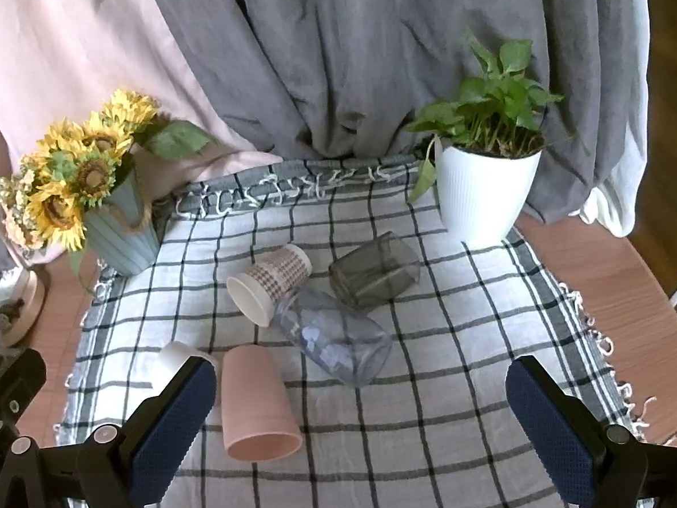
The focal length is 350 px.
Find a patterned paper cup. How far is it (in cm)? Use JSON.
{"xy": [255, 289], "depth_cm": 38.2}
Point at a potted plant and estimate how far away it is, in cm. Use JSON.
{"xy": [486, 142], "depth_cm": 41.9}
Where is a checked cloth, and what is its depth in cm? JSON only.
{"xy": [417, 493], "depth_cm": 27.4}
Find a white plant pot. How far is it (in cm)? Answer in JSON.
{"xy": [480, 191], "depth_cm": 40.1}
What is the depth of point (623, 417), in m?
0.280
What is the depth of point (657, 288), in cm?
39.5
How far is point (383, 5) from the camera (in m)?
0.352
